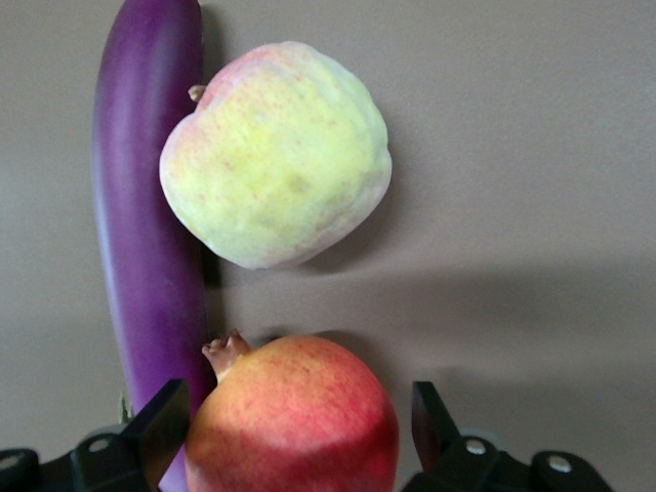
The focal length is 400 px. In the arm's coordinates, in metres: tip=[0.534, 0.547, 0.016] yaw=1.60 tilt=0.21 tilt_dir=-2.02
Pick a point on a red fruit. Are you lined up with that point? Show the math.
Red fruit: pixel (298, 415)
Going straight down, the gripper lands at: (304, 391)
Offset right in the image ≈ 0.009 m
Offset up in the image ≈ 0.010 m (measured parallel to the ground, though from here the point appears below the landing spot)
Image right, in the arm's axes = (cos(yaw), sin(yaw)) = (cos(1.60), sin(1.60)) = (-0.029, 1.000)
Image up, in the arm's axes = (-sin(yaw), cos(yaw)) = (-1.000, -0.029)
Move = offset right * image right + offset up * image up = 0.009 * (-0.029, 1.000) + 0.010 * (-1.000, -0.029) = (-0.010, 0.009) m
New position = tip + move = (0.534, 0.547) + (-0.010, 0.009) = (0.524, 0.556) m
Length of the move = sqrt((-0.010)^2 + 0.009^2) = 0.013 m
Lined up (within 0.02 m)? 0.013 < 0.02, so yes
